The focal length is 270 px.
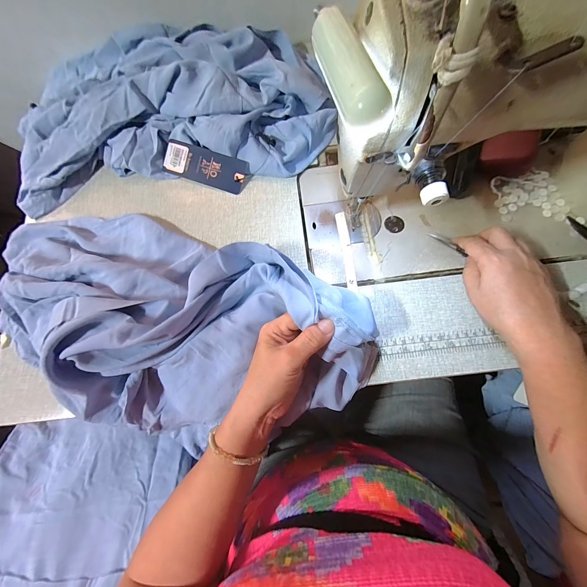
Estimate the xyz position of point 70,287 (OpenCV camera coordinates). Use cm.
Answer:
(-22.6, -0.6, 27.2)

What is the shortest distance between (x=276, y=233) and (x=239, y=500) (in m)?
0.297

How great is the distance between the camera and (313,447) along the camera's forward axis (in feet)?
1.360

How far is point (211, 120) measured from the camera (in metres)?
0.361

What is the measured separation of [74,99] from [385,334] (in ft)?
1.708

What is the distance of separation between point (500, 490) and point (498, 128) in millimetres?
612

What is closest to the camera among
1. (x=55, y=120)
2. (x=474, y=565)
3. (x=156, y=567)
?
(x=474, y=565)

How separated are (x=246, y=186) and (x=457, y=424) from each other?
48.5cm

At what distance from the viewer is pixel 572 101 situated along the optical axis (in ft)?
0.552

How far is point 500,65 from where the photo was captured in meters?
0.145

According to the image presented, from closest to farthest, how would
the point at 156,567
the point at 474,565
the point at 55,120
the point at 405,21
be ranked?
the point at 405,21 → the point at 474,565 → the point at 156,567 → the point at 55,120

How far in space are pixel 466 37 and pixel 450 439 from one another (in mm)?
476

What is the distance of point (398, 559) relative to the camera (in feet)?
0.674

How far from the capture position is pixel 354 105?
0.124 m

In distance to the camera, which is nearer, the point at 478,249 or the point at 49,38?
the point at 478,249

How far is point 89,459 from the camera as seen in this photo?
40.0 cm

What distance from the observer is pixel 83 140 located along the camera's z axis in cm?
36.7

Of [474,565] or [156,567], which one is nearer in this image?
[474,565]

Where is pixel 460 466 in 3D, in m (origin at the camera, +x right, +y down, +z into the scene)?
(0.248, 0.257, 0.398)

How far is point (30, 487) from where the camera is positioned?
390 millimetres

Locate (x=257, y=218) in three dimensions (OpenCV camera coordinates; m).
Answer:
(-0.048, -0.100, 0.357)

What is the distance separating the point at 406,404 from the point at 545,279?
0.275m

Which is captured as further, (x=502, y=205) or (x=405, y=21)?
(x=502, y=205)
